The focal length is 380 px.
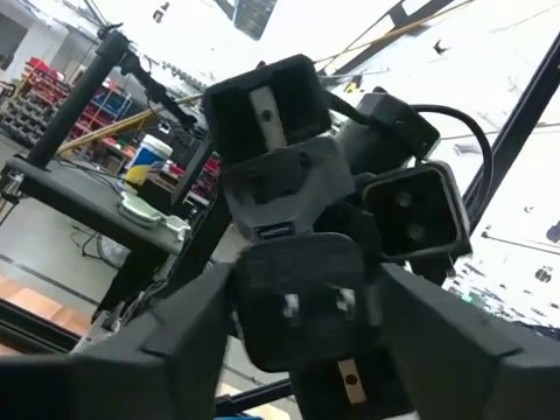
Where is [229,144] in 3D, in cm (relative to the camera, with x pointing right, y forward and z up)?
(-2.5, 18.7, 3.3)

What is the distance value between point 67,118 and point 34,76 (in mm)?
4349

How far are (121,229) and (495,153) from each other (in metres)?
0.79

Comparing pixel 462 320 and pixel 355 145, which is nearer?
pixel 462 320

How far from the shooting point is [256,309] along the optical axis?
103mm

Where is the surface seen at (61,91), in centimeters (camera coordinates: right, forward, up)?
(-261.9, 444.2, 141.6)

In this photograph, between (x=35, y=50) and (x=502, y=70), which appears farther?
(x=35, y=50)

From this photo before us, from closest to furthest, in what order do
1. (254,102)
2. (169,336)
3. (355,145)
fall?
(169,336)
(254,102)
(355,145)

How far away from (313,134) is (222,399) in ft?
1.80

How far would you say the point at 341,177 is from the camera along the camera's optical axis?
173 millimetres

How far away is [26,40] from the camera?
168.48 inches

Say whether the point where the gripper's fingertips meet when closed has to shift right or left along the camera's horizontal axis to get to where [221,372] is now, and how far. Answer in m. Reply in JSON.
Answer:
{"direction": "left", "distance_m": 0.022}

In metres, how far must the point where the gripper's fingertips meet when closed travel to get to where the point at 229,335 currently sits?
0.03

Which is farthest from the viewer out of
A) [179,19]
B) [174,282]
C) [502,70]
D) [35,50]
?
[35,50]

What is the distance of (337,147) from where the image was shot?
0.561 ft

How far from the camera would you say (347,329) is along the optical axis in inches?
4.15

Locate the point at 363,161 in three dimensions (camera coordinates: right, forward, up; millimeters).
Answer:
(56, 256, 33)

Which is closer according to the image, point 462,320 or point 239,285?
point 462,320

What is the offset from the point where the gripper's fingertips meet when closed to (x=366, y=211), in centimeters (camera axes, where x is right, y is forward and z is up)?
(3.9, 9.6, 1.9)

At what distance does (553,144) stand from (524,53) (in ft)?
3.11

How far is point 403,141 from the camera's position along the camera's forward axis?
0.847 ft

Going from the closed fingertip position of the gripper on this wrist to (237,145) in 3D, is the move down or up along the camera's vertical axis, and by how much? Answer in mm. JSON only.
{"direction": "up", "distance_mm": 52}

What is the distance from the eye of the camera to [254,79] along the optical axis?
18.7cm

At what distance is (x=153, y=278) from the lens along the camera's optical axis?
0.92 metres

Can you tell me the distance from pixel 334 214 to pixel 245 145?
5.6cm

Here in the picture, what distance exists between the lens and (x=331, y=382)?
192mm

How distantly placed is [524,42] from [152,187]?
3.11 m
